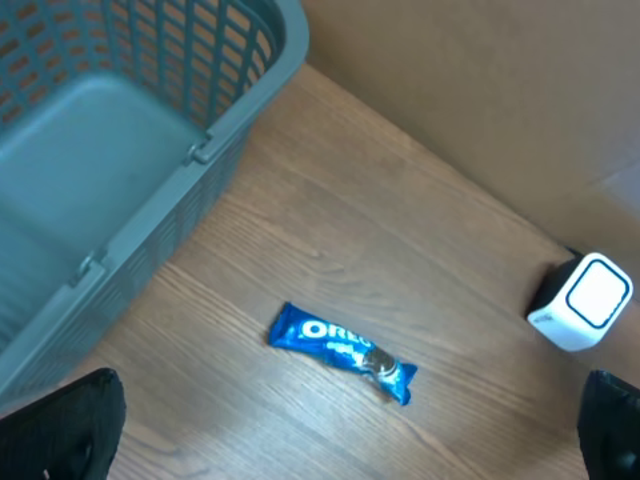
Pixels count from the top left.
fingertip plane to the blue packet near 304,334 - 34.4 cm
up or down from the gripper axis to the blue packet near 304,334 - down
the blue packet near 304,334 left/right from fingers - left by 5.0 cm
